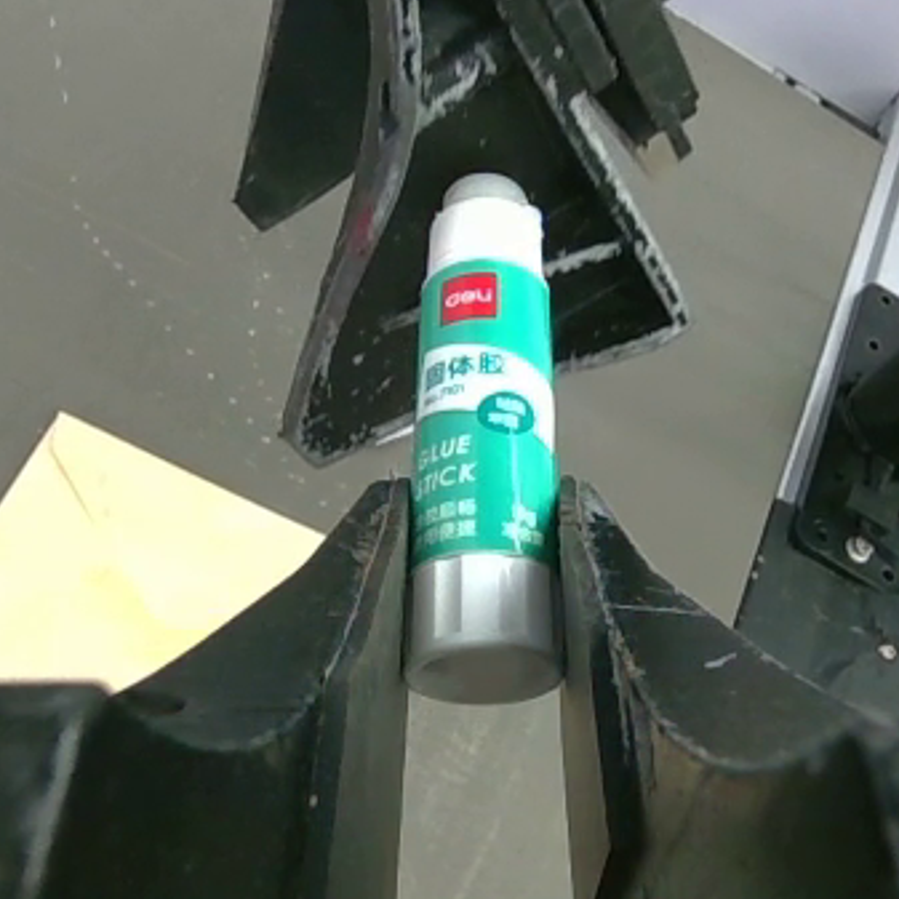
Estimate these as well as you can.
the glue stick at (484, 478) to the envelope at (110, 558) dist ... 0.33 metres
lens-to-envelope at (110, 558) distance ... 0.42 metres
the glue stick at (484, 478) width ... 0.02 metres
